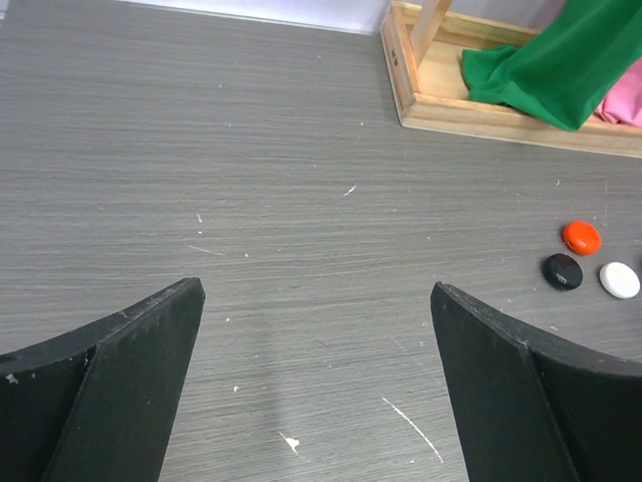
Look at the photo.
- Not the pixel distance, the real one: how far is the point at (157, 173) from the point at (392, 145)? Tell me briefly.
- Somewhere around 31.0 centimeters.
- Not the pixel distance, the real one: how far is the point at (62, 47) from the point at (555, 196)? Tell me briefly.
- Somewhere around 70.8 centimeters.
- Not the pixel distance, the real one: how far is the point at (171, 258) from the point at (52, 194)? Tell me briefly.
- Somewhere around 14.2 centimeters.
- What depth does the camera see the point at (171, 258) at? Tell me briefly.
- 39.9 centimeters from the camera.
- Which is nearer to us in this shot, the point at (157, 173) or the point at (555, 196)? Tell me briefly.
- The point at (157, 173).
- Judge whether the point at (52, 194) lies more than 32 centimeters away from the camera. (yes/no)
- yes
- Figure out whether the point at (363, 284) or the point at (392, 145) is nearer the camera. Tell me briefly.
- The nearer one is the point at (363, 284).
